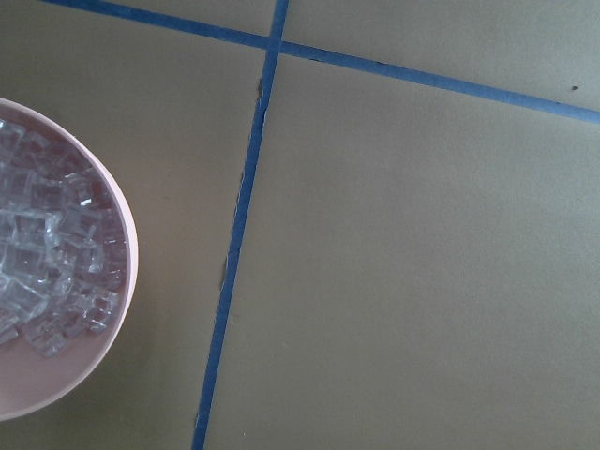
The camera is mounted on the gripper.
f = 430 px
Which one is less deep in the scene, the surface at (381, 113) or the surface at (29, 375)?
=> the surface at (29, 375)
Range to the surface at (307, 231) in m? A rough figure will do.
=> 0.37 metres
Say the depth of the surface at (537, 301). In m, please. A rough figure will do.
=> 0.39 metres
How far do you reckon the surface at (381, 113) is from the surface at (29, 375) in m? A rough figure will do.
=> 0.33 metres
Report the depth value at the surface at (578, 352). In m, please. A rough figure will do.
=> 0.39 metres
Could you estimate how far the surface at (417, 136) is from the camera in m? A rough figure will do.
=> 0.37 metres
